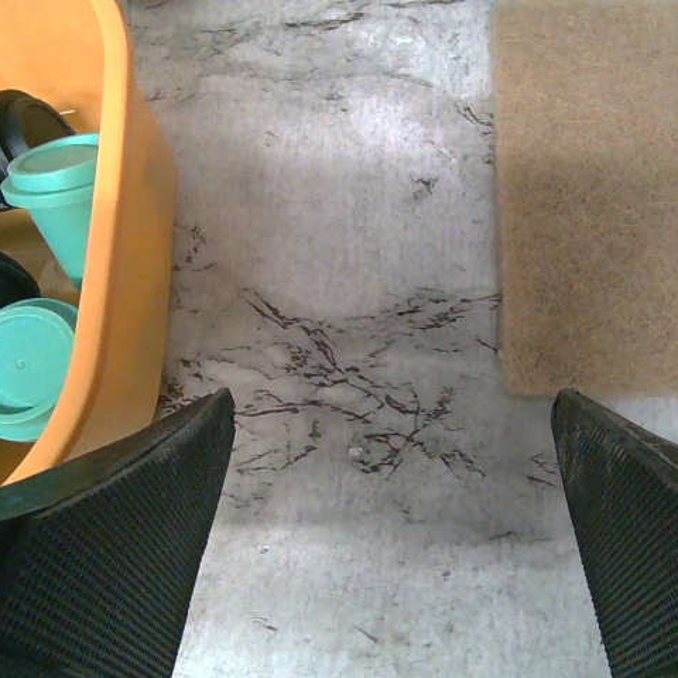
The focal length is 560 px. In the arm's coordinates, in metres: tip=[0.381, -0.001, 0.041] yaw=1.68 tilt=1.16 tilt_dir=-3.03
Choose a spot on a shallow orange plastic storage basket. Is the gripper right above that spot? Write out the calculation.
Shallow orange plastic storage basket: at (57, 50)
Going straight down, the gripper lands at: (384, 424)
Offset right in the image ≈ -0.103 m
Offset up in the image ≈ 0.112 m
Image right, in the arm's axes = (cos(yaw), sin(yaw)) = (cos(1.68), sin(1.68)) = (-0.109, 0.994)
Image up, in the arm's axes = (-sin(yaw), cos(yaw)) = (-0.994, -0.109)
Move = offset right · image right + offset up · image up = -0.103 · (-0.109, 0.994) + 0.112 · (-0.994, -0.109) = (-0.100, -0.115) m
Target = tip + move = (0.381, -0.001) + (-0.100, -0.115) = (0.281, -0.116) m
Distance to move = √((-0.100)² + (-0.115)²) = 0.152 m
Lined up (within 0.02 m)? 0.152 ≥ 0.02, so no
